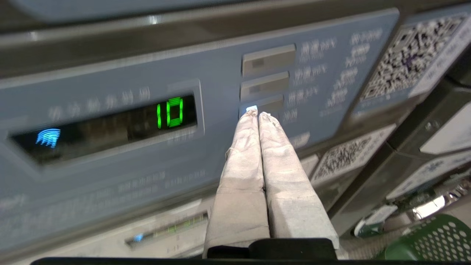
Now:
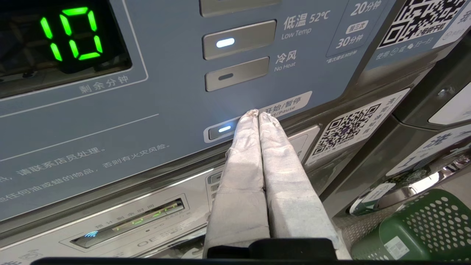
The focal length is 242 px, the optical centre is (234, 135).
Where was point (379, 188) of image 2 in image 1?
[381, 211]
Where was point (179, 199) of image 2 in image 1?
[206, 212]
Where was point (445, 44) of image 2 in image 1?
[419, 94]
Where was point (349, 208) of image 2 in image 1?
[353, 230]
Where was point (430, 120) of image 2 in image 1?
[421, 150]
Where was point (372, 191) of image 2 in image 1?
[375, 213]
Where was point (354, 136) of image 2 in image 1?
[351, 163]
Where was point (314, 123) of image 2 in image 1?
[313, 153]
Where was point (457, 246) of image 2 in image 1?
out of view
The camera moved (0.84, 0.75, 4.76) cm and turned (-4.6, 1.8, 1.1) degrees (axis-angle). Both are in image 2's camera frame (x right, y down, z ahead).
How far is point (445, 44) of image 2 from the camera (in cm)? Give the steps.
In image 1: (419, 94)
Lens distortion: small
Without the rotation = (419, 94) rotated by (4.6, -1.8, -1.1) degrees = (409, 71)
Shift in x = 409 − 445 = -36 px
Pixels from centre = 409 − 234 = 175 px
Depth = (focal length × move right − pixels from centre × move ahead) / shift = (242 × 0.84 − 175 × 4.76) / (-36) = (203.28 − 833) / (-36) = -629.72 / (-36) = 17.5 cm
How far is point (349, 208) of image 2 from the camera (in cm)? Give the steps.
In image 1: (353, 230)
Lens distortion: small
Without the rotation = (353, 230) rotated by (4.6, -1.8, -1.1) degrees = (342, 205)
Shift in x = 342 − 349 = -7 px, too small to triangulate
Depth by eye ≈ 56.1 cm
